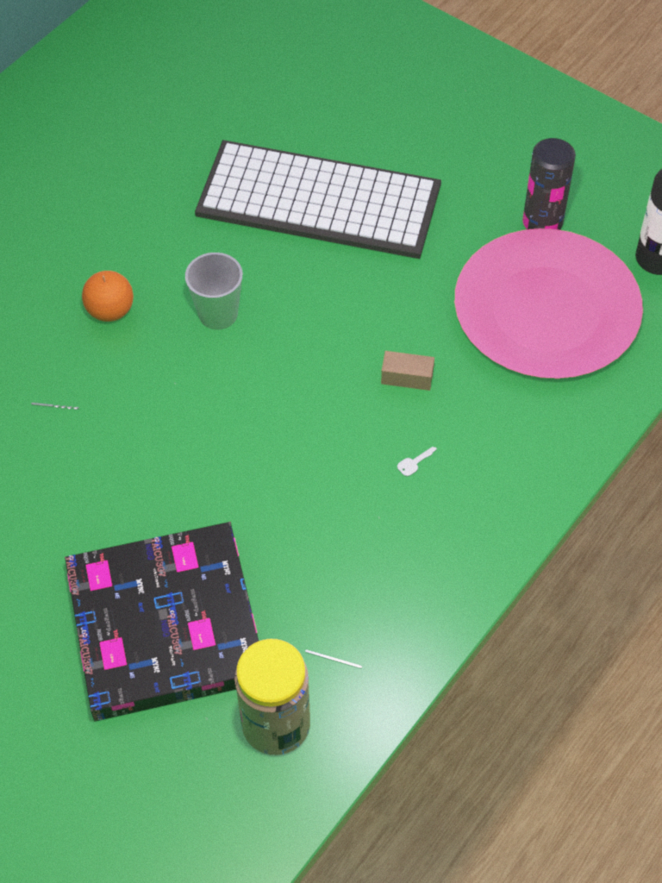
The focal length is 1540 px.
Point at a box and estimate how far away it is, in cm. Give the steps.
Location: (160, 619)
Endpoints: (79, 639), (249, 603)
Span in pixels = √((249 − 79)² + (639 − 603)²) = 174 px
Physical span ≈ 18.8 cm
Depth = focal length × physical span / span in pixels = 1540 × 18.8 / 174 = 166.4 cm
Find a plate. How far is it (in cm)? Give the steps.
Location: (548, 303)
Endpoints: (455, 303), (641, 303)
Span in pixels = 641 − 455 = 186 px
Physical span ≈ 23.1 cm
Depth = focal length × physical span / span in pixels = 1540 × 23.1 / 186 = 191.3 cm
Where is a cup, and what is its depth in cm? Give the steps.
Location: (215, 289)
Endpoints: (213, 253), (213, 328)
Span in pixels = 328 − 253 = 75 px
Physical span ≈ 9.4 cm
Depth = focal length × physical span / span in pixels = 1540 × 9.4 / 75 = 193.0 cm
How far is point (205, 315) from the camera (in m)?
1.896
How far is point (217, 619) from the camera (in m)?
1.677
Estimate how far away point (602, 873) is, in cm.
245.3
